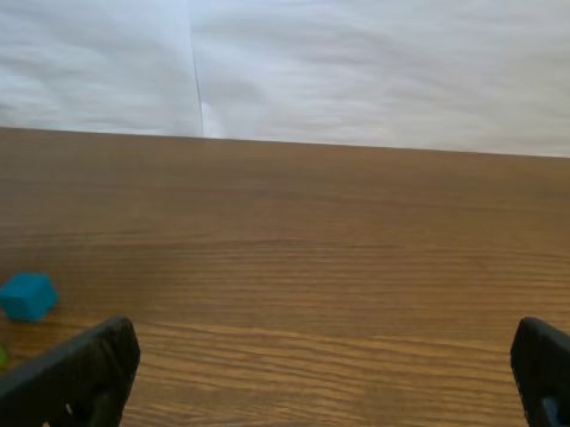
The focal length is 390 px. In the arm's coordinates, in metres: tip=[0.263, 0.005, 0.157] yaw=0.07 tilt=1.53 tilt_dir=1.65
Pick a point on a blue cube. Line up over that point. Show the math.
Blue cube: pixel (26, 295)
Where the gripper would land: below the picture
Error right in the picture ≈ -0.234 m
Error up in the picture ≈ 0.154 m
Picture right, in the arm's axes = (cos(yaw), sin(yaw)) = (cos(0.07), sin(0.07)) = (0.998, 0.070)
Picture up, in the arm's axes = (-sin(yaw), cos(yaw)) = (-0.070, 0.998)
Move = error right × picture right + error up × picture up = -0.234 × (0.998, 0.070) + 0.154 × (-0.070, 0.998) = (-0.244, 0.137) m
Goal = tip + move = (0.263, 0.005) + (-0.244, 0.137) = (0.019, 0.142) m
Length of the move = √((-0.244)² + 0.137²) = 0.280 m
Lined up to begin with (within 0.02 m)? 0.280 ≥ 0.02, so no
